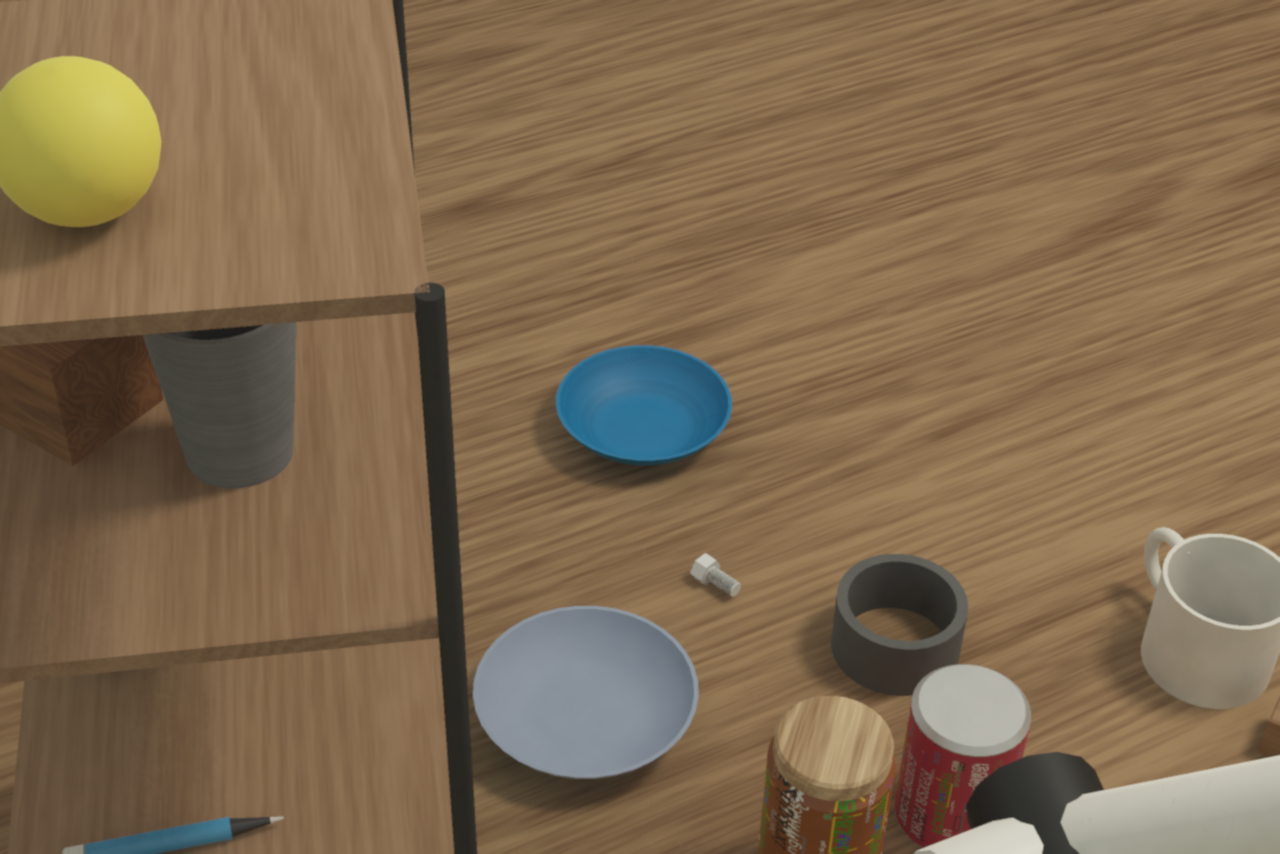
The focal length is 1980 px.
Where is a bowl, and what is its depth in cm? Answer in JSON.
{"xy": [643, 404], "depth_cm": 159.4}
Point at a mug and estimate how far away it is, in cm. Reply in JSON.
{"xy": [1218, 593], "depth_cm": 141.8}
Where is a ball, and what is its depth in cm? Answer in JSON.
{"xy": [76, 142], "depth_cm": 75.2}
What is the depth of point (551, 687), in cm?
136.9
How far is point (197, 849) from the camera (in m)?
1.027
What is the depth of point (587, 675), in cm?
137.8
